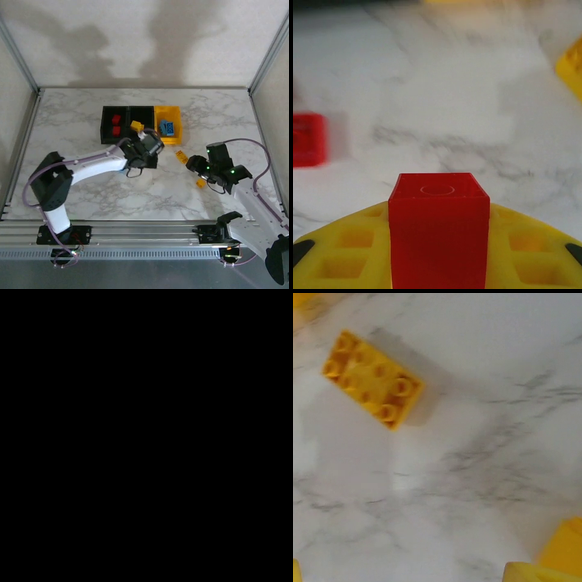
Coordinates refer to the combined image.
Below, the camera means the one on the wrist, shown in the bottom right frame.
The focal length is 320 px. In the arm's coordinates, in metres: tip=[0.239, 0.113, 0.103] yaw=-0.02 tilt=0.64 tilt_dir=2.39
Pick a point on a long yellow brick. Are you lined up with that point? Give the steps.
Long yellow brick: pixel (373, 379)
Where the gripper would land if it went straight down: (485, 516)
Error right in the picture ≈ -0.057 m
Error up in the picture ≈ 0.075 m
Picture right, in the arm's axes = (cos(yaw), sin(yaw)) = (cos(-0.02), sin(-0.02)) = (1.000, -0.020)
Picture up, in the arm's axes = (-sin(yaw), cos(yaw)) = (0.020, 1.000)
Move = error right × picture right + error up × picture up = -0.057 × (1.000, -0.020) + 0.075 × (0.020, 1.000) = (-0.056, 0.076) m
Goal = tip + move = (0.239, 0.113) + (-0.056, 0.076) = (0.183, 0.189) m
Distance to move = √((-0.056)² + 0.076²) = 0.094 m
Lined up (within 0.02 m)? 0.094 ≥ 0.02, so no
